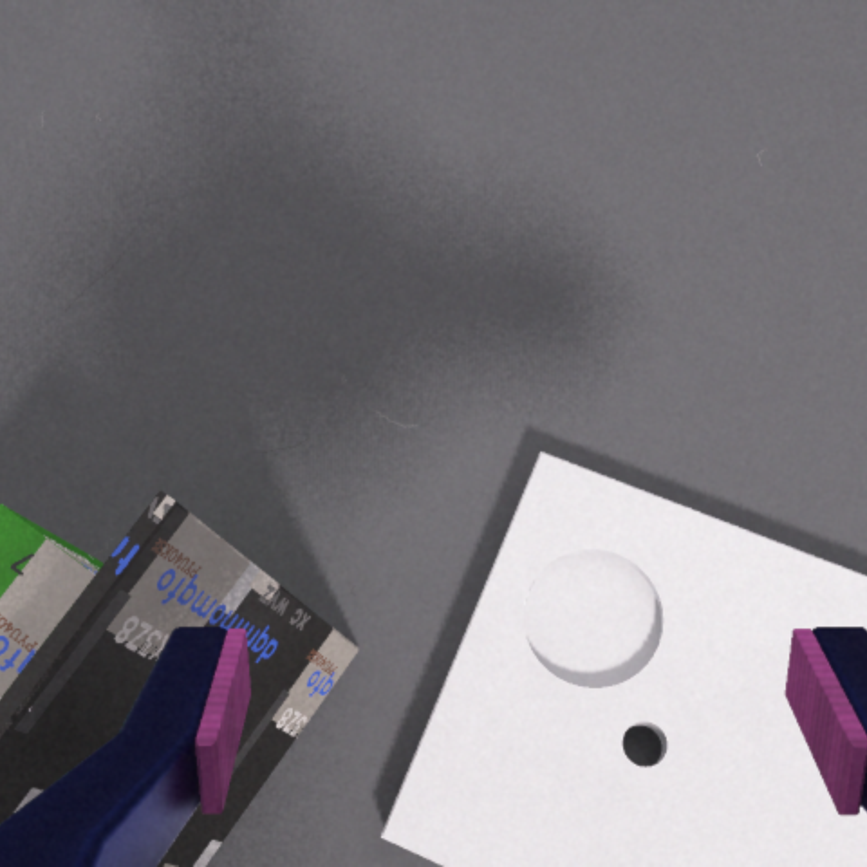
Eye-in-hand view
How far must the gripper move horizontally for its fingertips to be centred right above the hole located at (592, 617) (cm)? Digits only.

2.6

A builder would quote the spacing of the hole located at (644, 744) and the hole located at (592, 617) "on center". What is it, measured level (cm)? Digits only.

2.8

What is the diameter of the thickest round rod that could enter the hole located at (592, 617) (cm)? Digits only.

3.0

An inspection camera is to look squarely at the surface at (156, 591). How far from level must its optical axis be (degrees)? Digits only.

13

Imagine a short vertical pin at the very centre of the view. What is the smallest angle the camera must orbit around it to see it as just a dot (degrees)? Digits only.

17

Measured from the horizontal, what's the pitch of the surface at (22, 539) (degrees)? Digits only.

0

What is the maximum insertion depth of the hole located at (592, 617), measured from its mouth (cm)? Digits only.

0.5

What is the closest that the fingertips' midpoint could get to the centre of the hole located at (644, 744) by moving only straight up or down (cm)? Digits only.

2.6

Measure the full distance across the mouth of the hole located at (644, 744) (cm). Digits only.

0.9

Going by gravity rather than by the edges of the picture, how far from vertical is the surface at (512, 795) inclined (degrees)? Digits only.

90

